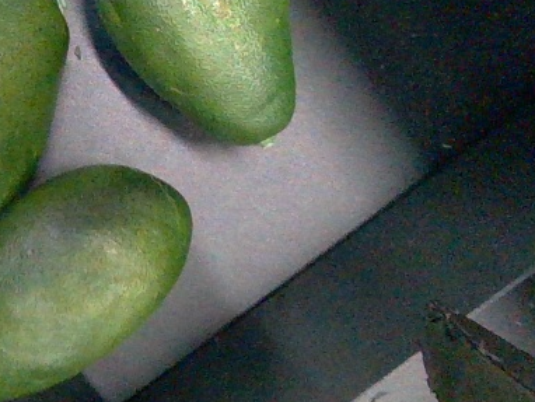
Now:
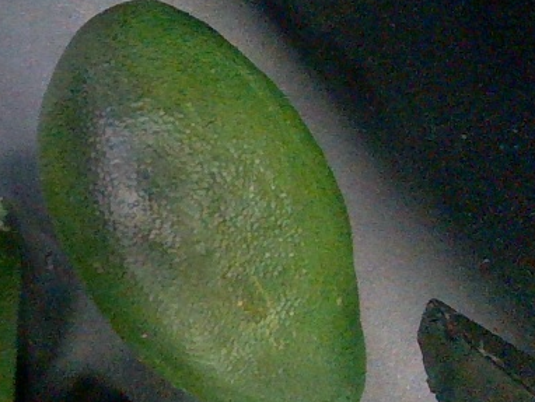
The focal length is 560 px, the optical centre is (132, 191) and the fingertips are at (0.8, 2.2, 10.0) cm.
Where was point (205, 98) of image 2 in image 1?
out of view
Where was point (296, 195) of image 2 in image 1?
out of view
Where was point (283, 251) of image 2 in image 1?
out of view
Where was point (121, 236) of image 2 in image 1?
out of view
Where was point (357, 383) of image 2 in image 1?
[289, 92]
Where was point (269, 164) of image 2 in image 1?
out of view
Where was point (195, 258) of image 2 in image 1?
out of view
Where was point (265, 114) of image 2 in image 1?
out of view
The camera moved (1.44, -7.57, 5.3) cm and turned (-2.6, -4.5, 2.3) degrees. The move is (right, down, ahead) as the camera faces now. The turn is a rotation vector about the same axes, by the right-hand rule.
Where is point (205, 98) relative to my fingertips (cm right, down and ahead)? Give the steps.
Same point in image 1: out of view, so can't triangulate
Estimated depth ≈ 8.8 cm
Right of the camera = (x - centre x) * depth / focal length = (205 - 132) * 8.8 / 560 = 1.1 cm
Down from the camera = (y - centre y) * depth / focal length = (98 - 191) * 8.8 / 560 = -1.5 cm
From the fingertips = (right, down, depth) - fingertips = (1.1, -1.5, 8.8) - (0.8, 2.2, 10.0) = (0.3, -3.7, -1.2) cm
Is that point where the fingertips would close? no
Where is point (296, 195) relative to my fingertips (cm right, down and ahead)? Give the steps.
Same point in image 1: out of view, so can't triangulate
Estimated depth ≈ 9.0 cm
Right of the camera = (x - centre x) * depth / focal length = (296 - 132) * 9.0 / 560 = 2.6 cm
Down from the camera = (y - centre y) * depth / focal length = (195 - 191) * 9.0 / 560 = 0.1 cm
From the fingertips = (right, down, depth) - fingertips = (2.6, 0.1, 9.0) - (0.8, 2.2, 10.0) = (1.8, -2.1, -1.0) cm
Is that point where the fingertips would close? no
